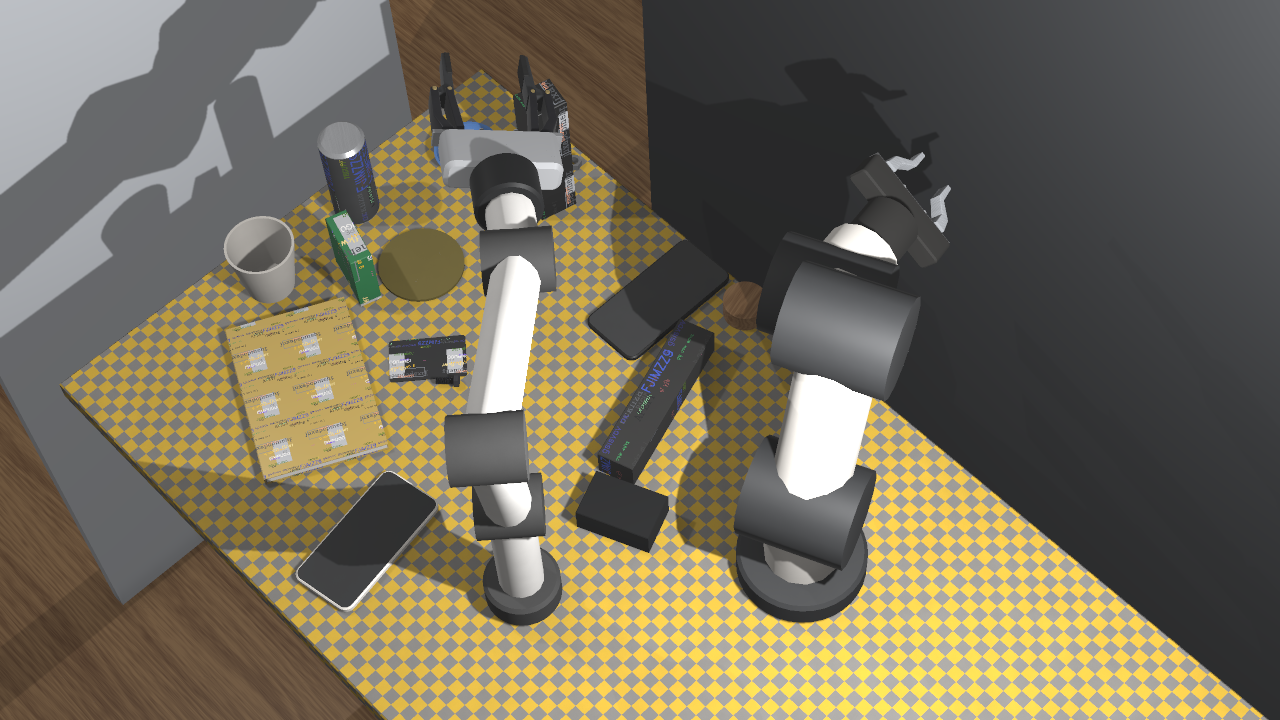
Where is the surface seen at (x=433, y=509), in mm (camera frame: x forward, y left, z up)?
(2348, 220, -159)

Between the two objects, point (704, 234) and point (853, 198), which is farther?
point (704, 234)

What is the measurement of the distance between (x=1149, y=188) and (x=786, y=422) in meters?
0.48

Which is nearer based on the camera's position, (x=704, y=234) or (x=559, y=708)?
(x=559, y=708)

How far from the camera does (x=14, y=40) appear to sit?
7.714 feet

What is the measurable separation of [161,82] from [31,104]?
0.598 feet

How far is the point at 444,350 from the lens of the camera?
2461 millimetres

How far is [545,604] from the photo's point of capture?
2.26m

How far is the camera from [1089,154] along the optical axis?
2322mm

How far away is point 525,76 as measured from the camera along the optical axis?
2235 millimetres

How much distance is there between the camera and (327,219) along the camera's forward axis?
2455mm

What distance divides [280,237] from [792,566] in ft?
2.32

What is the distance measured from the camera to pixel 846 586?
7.402 feet

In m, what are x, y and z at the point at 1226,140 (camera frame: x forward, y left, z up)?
(2.133, -0.567, 0.212)

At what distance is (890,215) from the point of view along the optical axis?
2212 millimetres

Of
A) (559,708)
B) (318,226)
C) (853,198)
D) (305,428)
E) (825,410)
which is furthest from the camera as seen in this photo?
(853,198)

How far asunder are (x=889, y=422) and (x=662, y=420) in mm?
249
